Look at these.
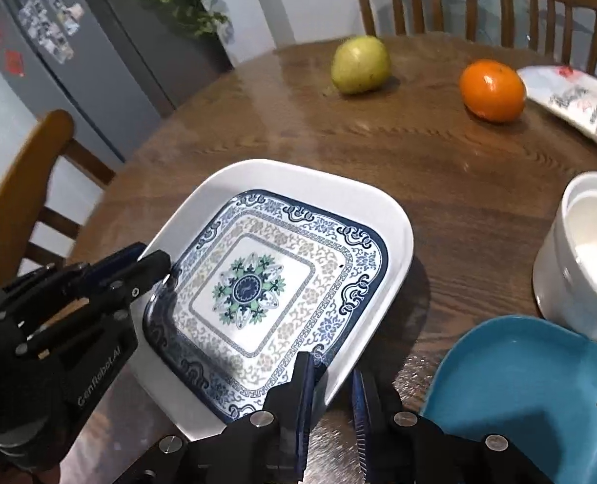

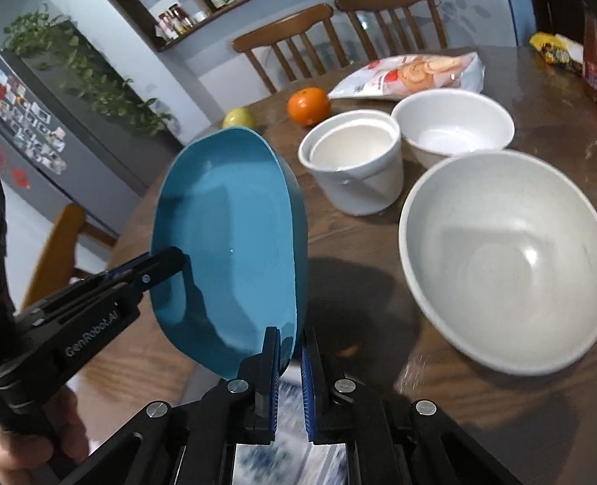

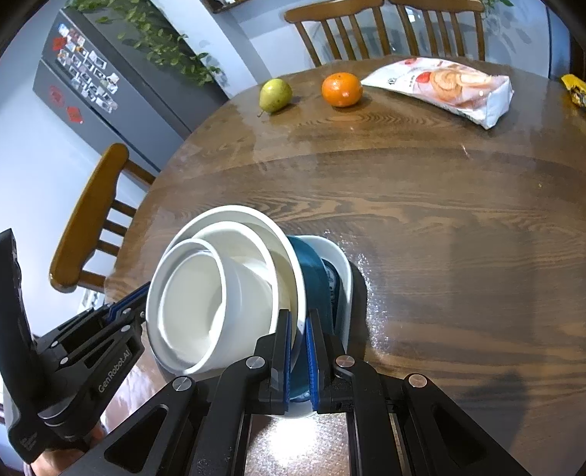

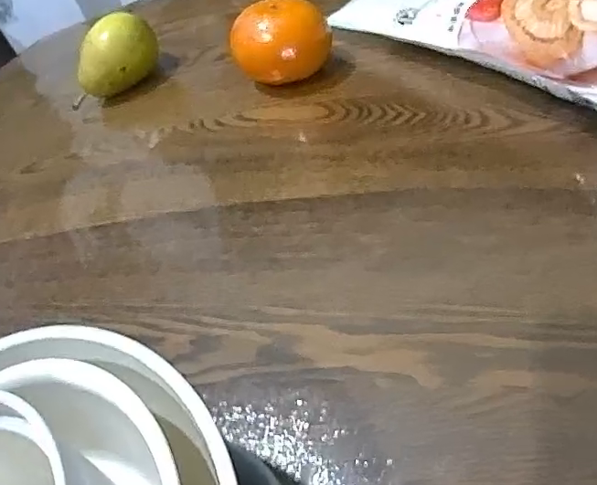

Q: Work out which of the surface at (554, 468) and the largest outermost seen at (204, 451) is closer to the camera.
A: largest outermost seen at (204, 451)
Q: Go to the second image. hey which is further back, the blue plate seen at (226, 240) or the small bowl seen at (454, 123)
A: small bowl
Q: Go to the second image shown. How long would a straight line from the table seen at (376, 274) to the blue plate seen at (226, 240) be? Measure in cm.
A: 11.1
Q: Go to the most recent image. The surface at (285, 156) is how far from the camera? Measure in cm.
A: 30.0
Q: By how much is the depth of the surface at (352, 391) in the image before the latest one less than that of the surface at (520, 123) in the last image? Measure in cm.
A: 21.9
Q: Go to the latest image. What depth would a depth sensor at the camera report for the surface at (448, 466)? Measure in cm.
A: 17.4
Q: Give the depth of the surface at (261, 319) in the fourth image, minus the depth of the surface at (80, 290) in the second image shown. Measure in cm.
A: 9.7
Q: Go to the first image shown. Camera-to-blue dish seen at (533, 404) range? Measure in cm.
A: 10.2
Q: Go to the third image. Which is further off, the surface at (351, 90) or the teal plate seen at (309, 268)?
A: surface at (351, 90)
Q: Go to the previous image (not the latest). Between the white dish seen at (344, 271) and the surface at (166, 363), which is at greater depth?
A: white dish seen at (344, 271)
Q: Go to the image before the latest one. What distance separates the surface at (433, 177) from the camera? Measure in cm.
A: 20.3
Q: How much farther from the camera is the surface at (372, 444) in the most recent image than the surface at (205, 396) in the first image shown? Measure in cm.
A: 4.8
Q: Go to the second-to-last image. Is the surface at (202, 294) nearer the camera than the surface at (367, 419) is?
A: Nope.
